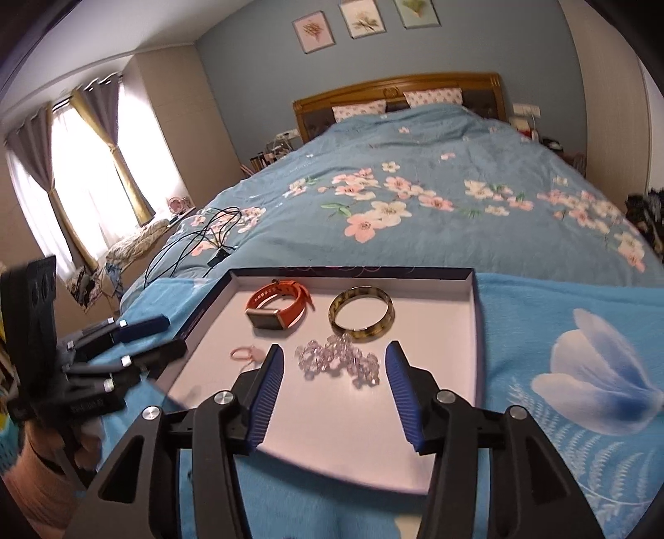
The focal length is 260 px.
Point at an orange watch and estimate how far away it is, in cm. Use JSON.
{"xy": [264, 319], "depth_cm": 24.9}
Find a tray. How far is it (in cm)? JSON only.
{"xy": [335, 429], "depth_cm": 16.5}
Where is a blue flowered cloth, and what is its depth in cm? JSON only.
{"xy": [439, 186], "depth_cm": 63.8}
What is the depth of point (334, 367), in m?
0.21
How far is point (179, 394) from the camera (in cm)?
22.0
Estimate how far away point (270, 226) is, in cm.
57.6
